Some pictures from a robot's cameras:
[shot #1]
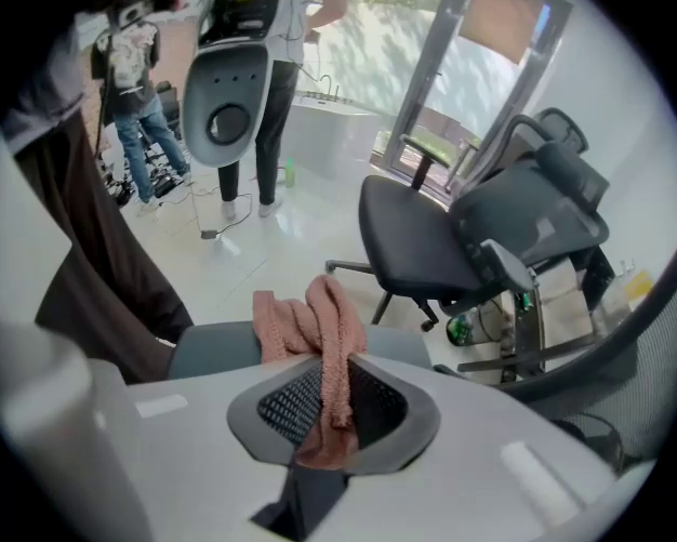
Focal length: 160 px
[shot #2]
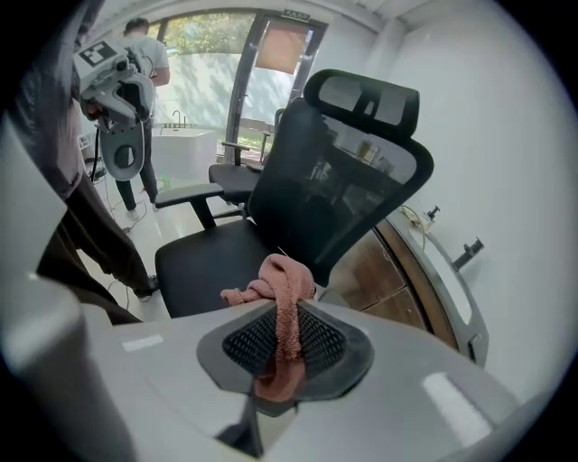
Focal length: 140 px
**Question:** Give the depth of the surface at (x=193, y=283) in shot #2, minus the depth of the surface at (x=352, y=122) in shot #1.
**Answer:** -636mm

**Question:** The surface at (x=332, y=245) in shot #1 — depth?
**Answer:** 1002mm

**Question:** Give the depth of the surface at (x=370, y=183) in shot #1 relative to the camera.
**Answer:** 562mm

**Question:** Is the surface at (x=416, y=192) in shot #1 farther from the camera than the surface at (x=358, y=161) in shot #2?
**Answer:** yes

